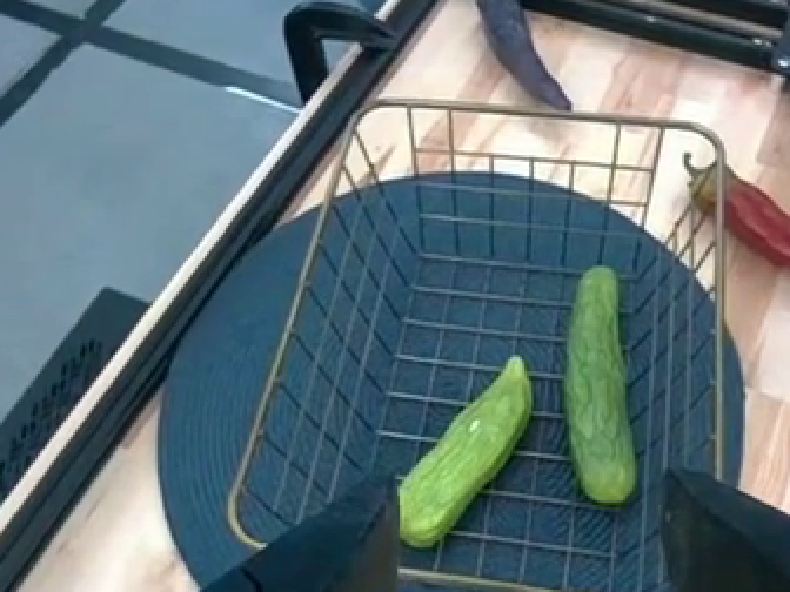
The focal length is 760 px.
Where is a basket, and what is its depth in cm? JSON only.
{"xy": [469, 222], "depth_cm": 57.4}
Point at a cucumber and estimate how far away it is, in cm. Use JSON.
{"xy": [469, 454], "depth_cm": 44.7}
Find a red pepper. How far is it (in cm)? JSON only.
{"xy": [758, 219], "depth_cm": 52.6}
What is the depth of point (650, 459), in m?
0.478
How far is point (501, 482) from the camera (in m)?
0.477
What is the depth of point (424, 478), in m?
0.442
